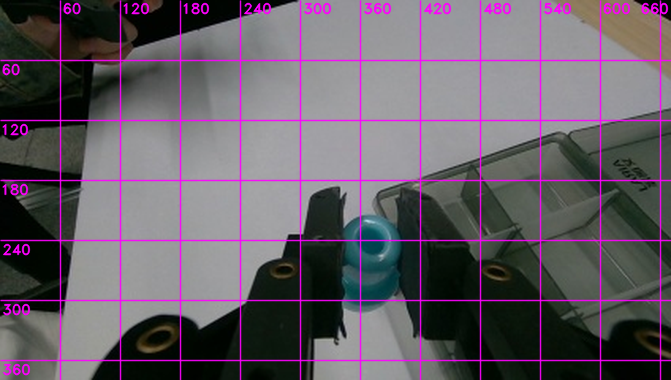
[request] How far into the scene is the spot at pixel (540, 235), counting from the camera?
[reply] About 20.9 cm.
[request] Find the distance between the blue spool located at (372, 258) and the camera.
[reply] About 9.2 cm.
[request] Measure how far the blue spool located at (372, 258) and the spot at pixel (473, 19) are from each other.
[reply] About 36.8 cm.
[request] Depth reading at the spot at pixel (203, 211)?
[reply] About 27.3 cm.
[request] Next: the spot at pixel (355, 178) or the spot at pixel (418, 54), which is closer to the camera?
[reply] The spot at pixel (355, 178).
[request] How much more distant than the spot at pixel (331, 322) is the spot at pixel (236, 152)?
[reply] About 22.8 cm.
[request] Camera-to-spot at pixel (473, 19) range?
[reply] About 36.6 cm.
